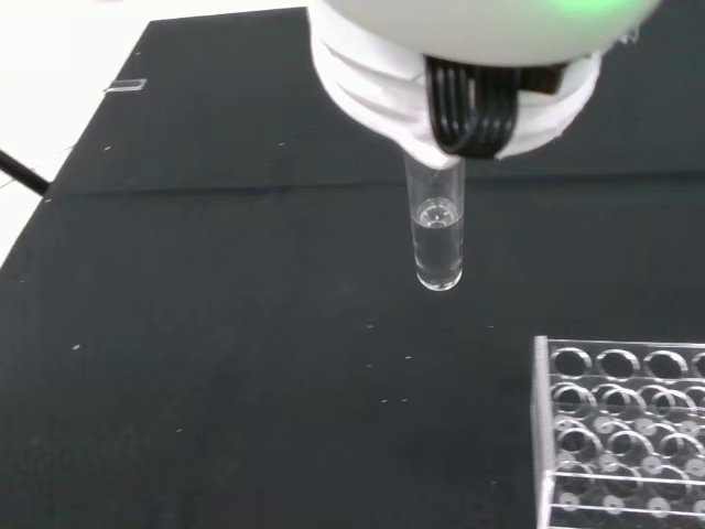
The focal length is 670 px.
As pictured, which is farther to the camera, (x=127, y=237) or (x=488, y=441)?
(x=127, y=237)

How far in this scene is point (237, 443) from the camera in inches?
17.53

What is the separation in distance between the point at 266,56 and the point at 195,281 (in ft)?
1.093

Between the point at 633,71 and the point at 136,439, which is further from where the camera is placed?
the point at 633,71

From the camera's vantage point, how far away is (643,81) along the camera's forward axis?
0.639 m

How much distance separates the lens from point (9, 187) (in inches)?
31.45

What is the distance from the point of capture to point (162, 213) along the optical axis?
2.002ft

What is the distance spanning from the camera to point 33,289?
56.9cm

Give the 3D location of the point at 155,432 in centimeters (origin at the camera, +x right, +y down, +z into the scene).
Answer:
(-13.5, 11.3, 45.9)

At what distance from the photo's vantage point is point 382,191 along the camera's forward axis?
59.0 cm

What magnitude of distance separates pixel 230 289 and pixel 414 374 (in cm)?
16.9

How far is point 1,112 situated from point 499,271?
68.7 cm

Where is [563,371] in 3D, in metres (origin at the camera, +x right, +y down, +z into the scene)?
(0.133, 0.068, 0.434)

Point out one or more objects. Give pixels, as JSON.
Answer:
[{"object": "test tube", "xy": [437, 237]}]

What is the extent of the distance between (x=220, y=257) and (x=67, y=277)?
0.431ft

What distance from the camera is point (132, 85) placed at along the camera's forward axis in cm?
76.6

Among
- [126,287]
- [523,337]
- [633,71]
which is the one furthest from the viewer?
[633,71]

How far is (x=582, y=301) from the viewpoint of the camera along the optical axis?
0.482 metres
